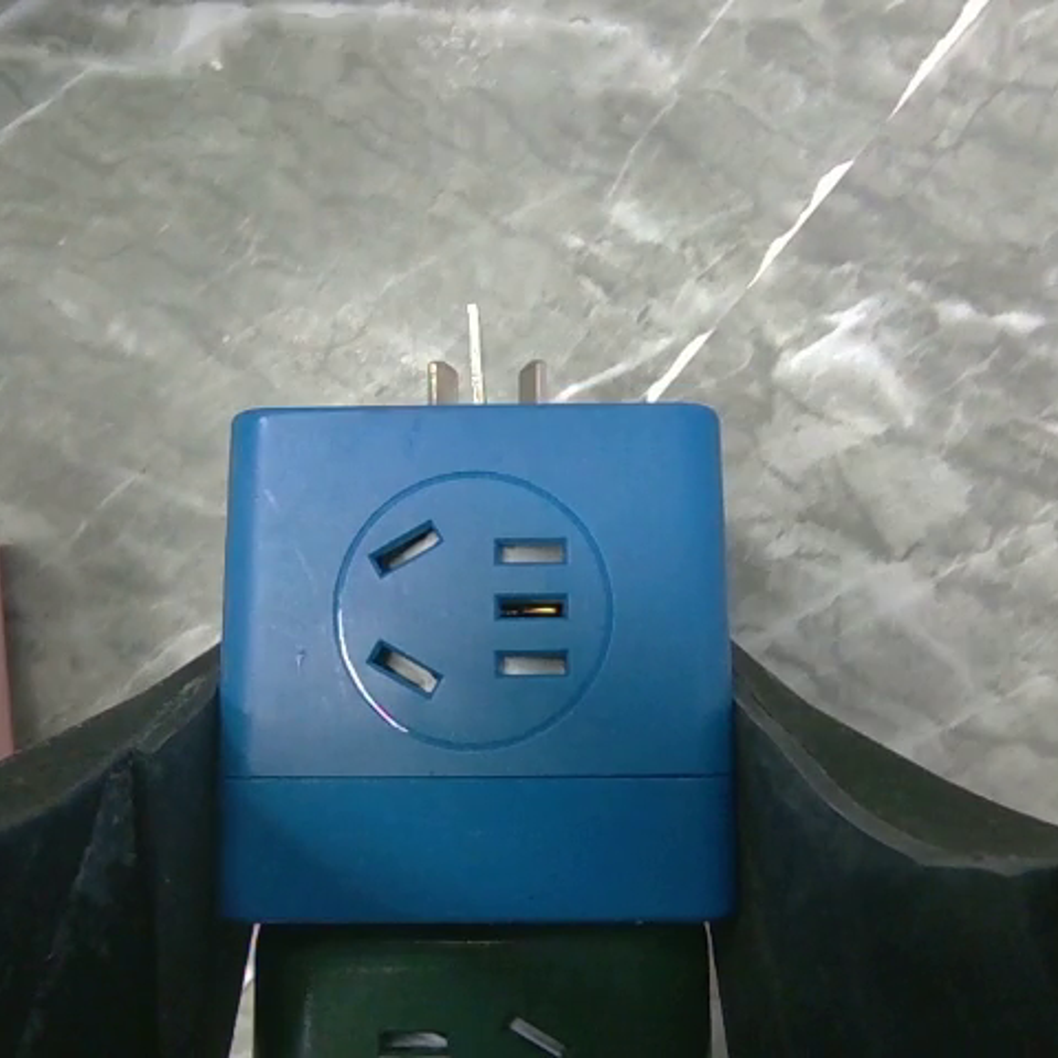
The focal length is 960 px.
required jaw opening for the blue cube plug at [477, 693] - 6cm
